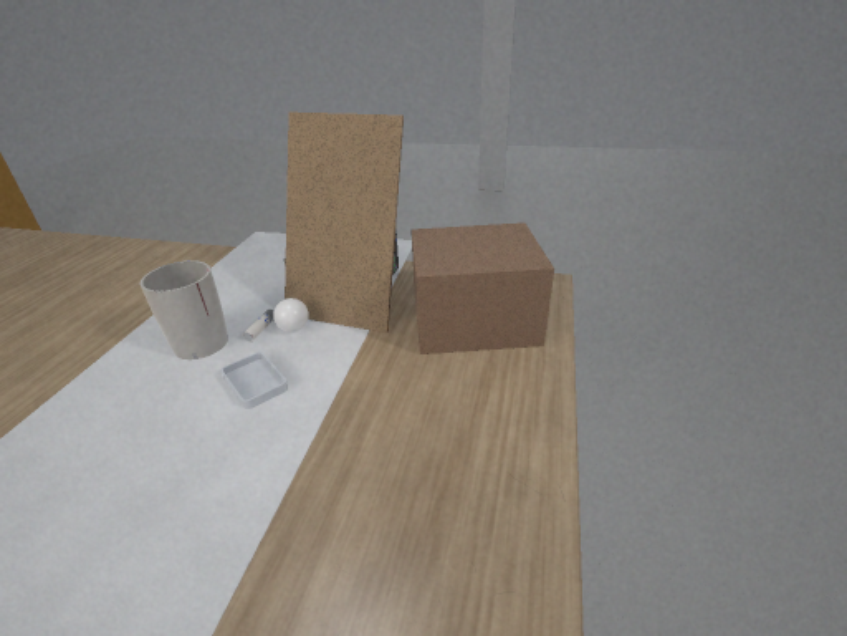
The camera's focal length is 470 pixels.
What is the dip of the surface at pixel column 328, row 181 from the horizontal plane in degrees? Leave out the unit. 68
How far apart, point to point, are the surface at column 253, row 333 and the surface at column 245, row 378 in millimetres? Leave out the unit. 70
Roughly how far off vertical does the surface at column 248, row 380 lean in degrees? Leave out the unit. 90
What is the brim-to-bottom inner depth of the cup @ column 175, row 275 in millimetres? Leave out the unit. 87
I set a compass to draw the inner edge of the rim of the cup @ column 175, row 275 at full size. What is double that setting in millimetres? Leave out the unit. 64
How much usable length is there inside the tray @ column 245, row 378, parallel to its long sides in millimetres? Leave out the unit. 64
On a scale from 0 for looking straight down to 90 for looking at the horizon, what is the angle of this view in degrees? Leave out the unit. 56
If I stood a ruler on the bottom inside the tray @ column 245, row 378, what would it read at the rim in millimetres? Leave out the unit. 8
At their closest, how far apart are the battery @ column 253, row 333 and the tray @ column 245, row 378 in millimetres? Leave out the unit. 35
